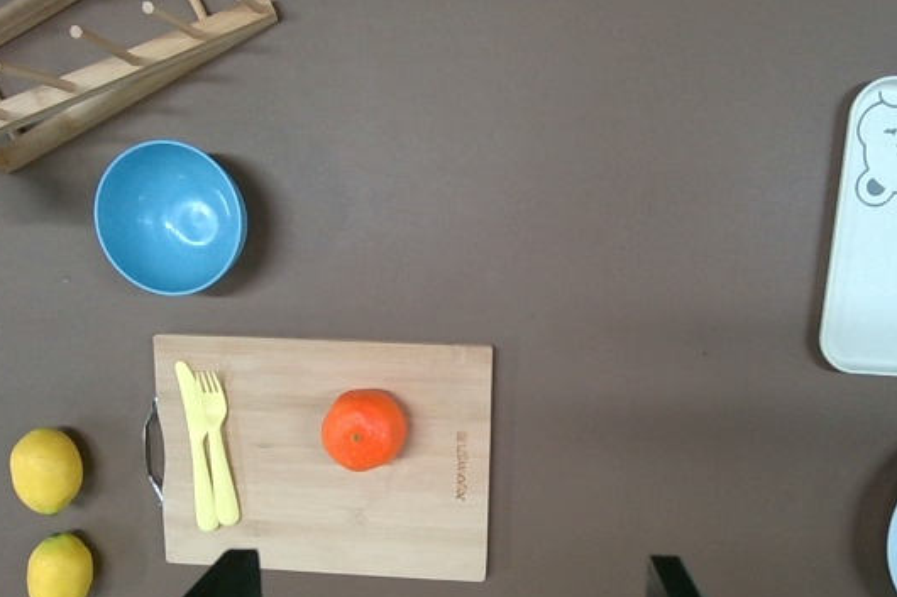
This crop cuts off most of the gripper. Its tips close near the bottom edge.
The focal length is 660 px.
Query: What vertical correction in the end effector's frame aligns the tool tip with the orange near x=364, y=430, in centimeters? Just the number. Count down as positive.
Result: 4.9
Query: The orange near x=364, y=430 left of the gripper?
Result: yes
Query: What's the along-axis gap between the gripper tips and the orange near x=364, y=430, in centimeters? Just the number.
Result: 40.7
